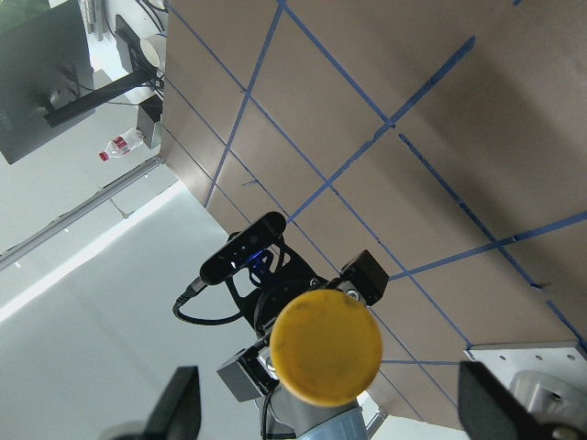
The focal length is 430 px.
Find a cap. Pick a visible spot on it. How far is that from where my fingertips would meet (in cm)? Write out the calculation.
Where the fingertips would meet: at (326, 373), depth ≈ 16.0 cm
Cap: at (325, 344), depth ≈ 19.0 cm
Forward = object depth - fingertip depth = 19.0 - 16.0 = 3.0 cm
Right of the fingertips ≈ 0.2 cm
Down from the fingertips ≈ -0.2 cm
Total distance = sqrt(forward^2 + right^2 + down^2) = sqrt(3.0^2 + 0.2^2 + (-0.2)^2) = 3.0 cm
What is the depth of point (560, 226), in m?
0.54
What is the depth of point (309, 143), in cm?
80.7
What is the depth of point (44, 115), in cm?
123.9
